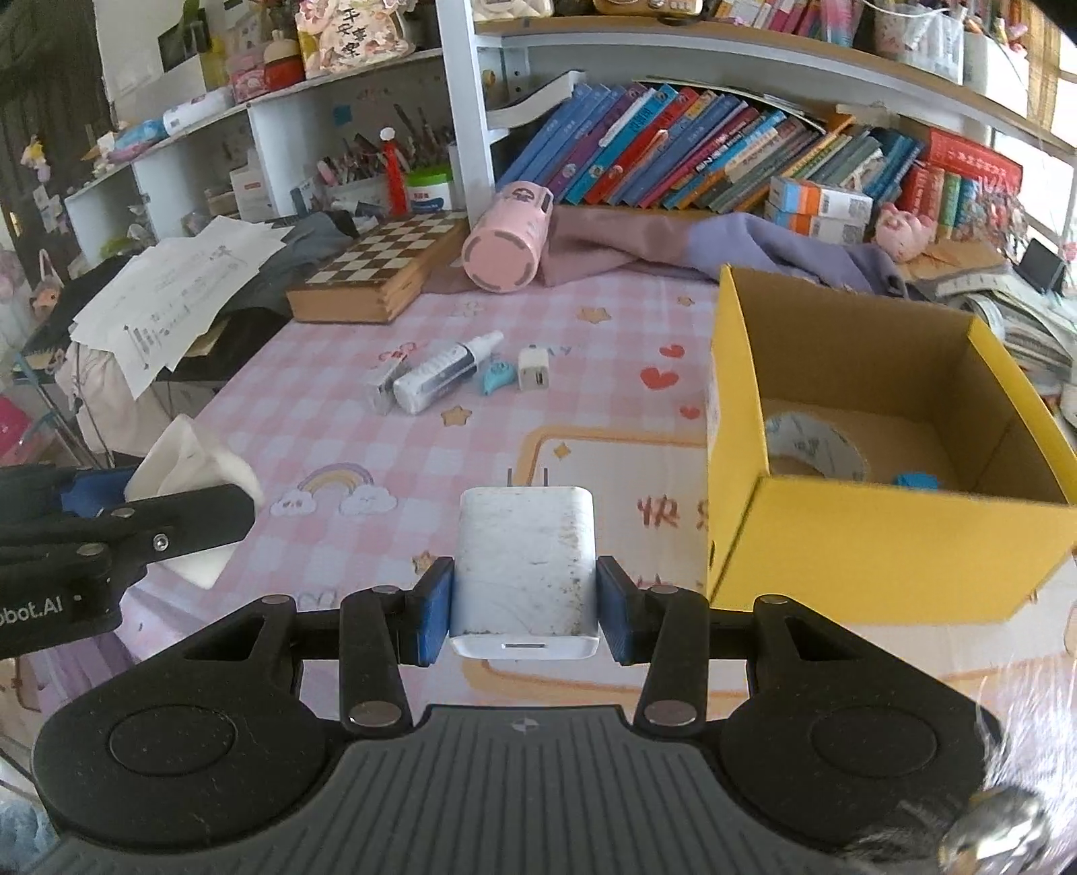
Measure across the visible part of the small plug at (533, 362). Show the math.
Actual size ~ 3.9 cm
Edge pixels: (533, 346), (533, 390)
Size in the image = 390 - 346 = 44 px
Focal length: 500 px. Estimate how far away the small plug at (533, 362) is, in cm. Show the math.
Depth = focal length * actual size / size in the image = 500 * 3.9 / 44 = 44.3 cm
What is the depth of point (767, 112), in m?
0.520
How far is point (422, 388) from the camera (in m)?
0.410
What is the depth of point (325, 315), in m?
0.566
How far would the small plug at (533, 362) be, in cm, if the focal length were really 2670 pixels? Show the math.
Depth = focal length * actual size / size in the image = 2670 * 3.9 / 44 = 236.7 cm
